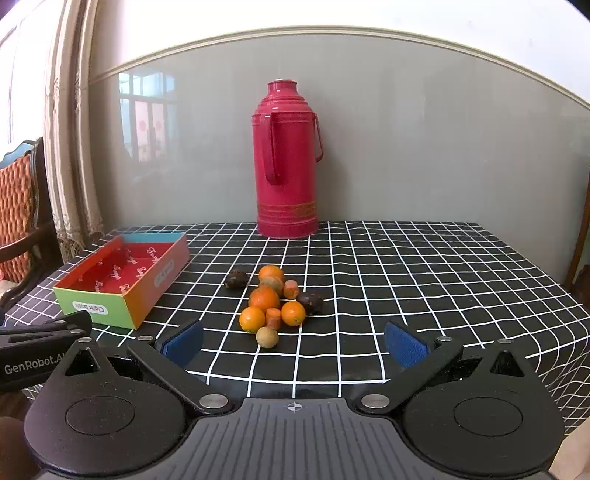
[request] For pixel (214, 250) and pixel (343, 301), whose distance to the camera is larger?
[reply] Pixel (214, 250)
[request] Looking at this photo, what's the depth of pixel (431, 131)?
[reply] 627 mm
[request] Is pixel (433, 367) further away from the camera than pixel (107, 227)? True or false?
[reply] False
[request] Checking: how far is pixel (190, 173) from pixel (343, 301)?
[reply] 572 mm
[request] Tell me how far into the scene pixel (165, 348) sits, measured from the camera.
[reply] 90 mm
[request] Please determine how far apart pixel (165, 348) and pixel (107, 227) are.
[reply] 931 mm
